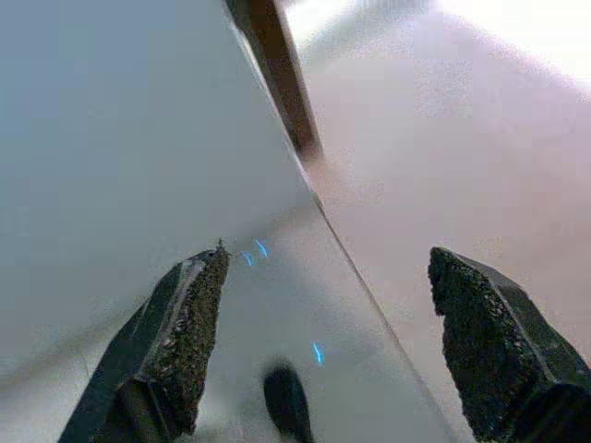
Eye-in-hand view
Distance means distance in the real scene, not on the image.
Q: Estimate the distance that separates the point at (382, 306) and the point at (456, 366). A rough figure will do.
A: Roughly 27 in
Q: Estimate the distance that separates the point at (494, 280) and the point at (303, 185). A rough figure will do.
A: Roughly 26 in
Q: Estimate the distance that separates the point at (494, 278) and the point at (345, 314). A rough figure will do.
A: Roughly 27 in
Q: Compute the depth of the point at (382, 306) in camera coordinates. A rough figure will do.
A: Roughly 29 in
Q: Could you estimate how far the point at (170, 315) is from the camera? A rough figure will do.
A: Roughly 3 in
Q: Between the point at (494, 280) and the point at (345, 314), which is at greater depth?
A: The point at (345, 314)
